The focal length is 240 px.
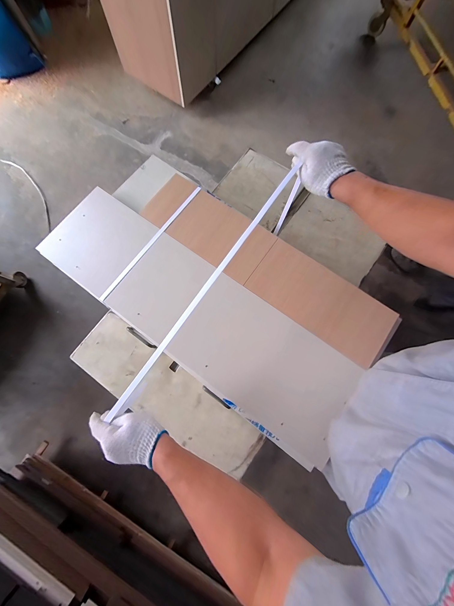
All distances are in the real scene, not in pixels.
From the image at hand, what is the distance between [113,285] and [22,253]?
1.317 m

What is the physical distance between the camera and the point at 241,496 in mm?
359

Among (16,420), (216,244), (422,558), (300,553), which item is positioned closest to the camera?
(422,558)

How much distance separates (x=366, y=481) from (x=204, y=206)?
677 mm

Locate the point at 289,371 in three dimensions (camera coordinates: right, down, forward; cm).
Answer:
(15.1, 16.8, 57.4)

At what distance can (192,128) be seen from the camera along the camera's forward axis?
1.636 meters

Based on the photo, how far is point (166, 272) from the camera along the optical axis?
25.64 inches

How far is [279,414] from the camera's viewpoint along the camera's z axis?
55.9 centimetres

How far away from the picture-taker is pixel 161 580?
0.975 meters

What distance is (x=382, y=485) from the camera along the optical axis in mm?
254

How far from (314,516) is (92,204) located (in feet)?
5.546

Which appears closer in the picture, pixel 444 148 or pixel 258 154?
pixel 258 154

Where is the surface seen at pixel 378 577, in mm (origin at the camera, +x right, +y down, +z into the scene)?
(123, 223, 191)

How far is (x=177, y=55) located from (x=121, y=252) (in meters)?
1.422

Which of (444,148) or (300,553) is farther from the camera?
(444,148)

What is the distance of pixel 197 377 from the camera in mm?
603

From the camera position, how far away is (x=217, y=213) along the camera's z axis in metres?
0.687

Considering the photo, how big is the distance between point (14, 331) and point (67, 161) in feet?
3.733

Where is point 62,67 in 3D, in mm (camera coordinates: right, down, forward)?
(-1220, -1739, 1738)

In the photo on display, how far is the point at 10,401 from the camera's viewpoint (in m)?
1.346

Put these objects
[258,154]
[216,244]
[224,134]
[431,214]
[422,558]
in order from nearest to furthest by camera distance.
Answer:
1. [422,558]
2. [431,214]
3. [216,244]
4. [258,154]
5. [224,134]

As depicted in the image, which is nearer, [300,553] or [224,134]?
[300,553]

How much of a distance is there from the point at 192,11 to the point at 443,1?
1.436 m
